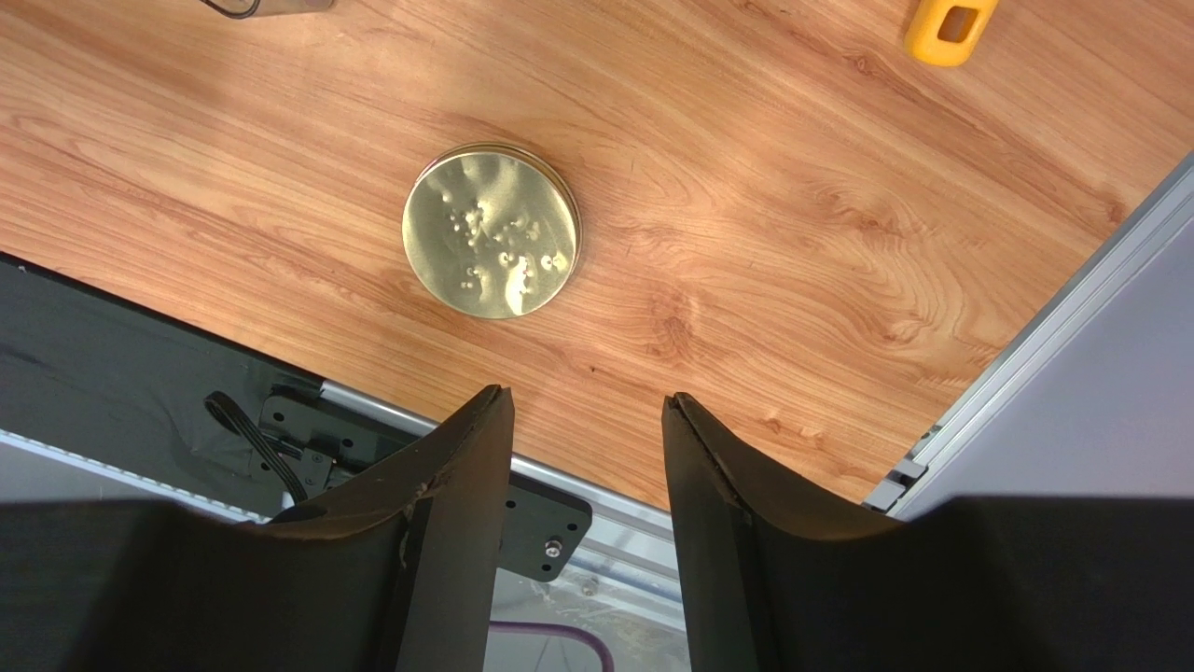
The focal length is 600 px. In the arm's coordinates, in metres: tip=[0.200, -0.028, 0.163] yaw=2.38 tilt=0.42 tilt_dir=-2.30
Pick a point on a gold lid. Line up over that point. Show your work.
Gold lid: at (491, 235)
Going straight down, the gripper lands at: (595, 225)
Gap right in the image: about -0.048 m
Gap up in the image: about -0.002 m
Image right, in the arm's axes = (cos(yaw), sin(yaw)) = (cos(2.38), sin(2.38)) = (-0.724, 0.690)
Image up, in the arm's axes = (-sin(yaw), cos(yaw)) = (-0.690, -0.724)
Move = gap right * image right + gap up * image up = -0.048 * (-0.724, 0.690) + (-0.002) * (-0.690, -0.724) = (0.036, -0.032) m
New position = tip + move = (0.200, -0.028) + (0.036, -0.032) = (0.236, -0.060) m
Length of the move = sqrt(0.036^2 + (-0.032)^2) = 0.048 m
Lined up already (within 0.02 m)? 0.048 >= 0.02, so no
